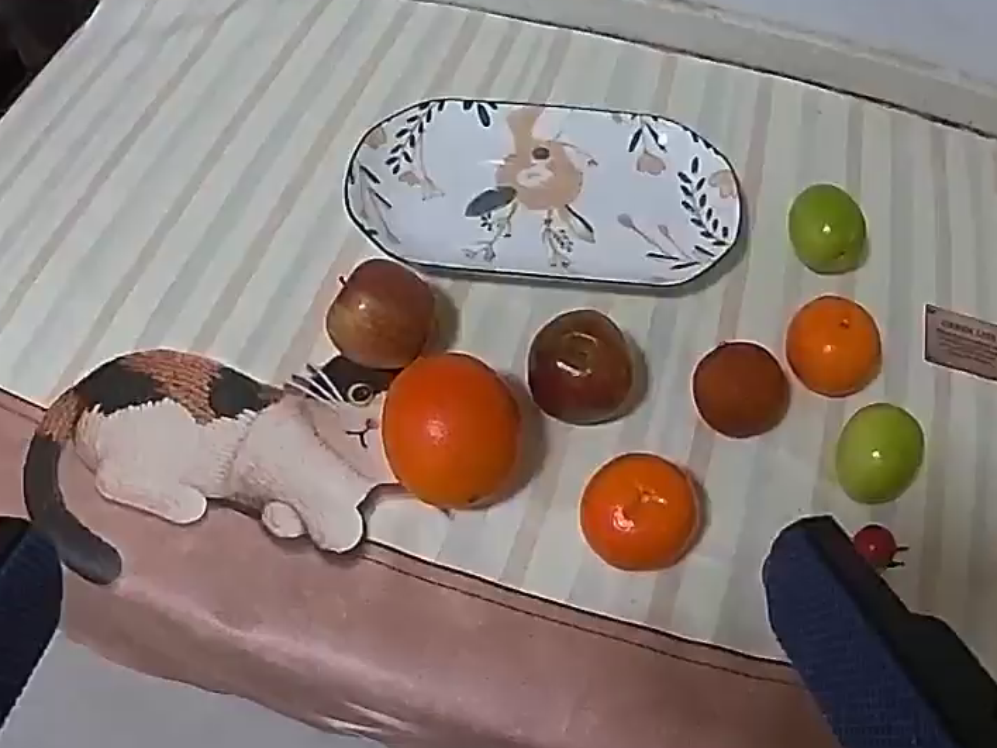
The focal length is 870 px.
Question: Hmm, which would you say is smaller in real life, the patterned oval plate at (x=462, y=182) or the large orange at (x=447, y=417)?
Answer: The large orange.

Question: left or right: which way does the large orange at (x=447, y=417) go to reach the smaller dark orange at (x=634, y=512)?
Answer: Right.

Question: Keeping the smaller dark orange at (x=634, y=512) where it is, which way must the patterned oval plate at (x=462, y=182) be moved to reach it, right or left?
Answer: Right.

Question: Is the smaller dark orange at (x=634, y=512) farther from or closer to the camera than the patterned oval plate at (x=462, y=182)? State which.
Answer: Closer.

Question: To get the large orange at (x=447, y=417) onto the patterned oval plate at (x=462, y=182), is the required image direction down or up?
Answer: Up.

Question: Looking at the frame, which way is the patterned oval plate at (x=462, y=182) from the smaller dark orange at (x=634, y=512), up or down?
Answer: Up.

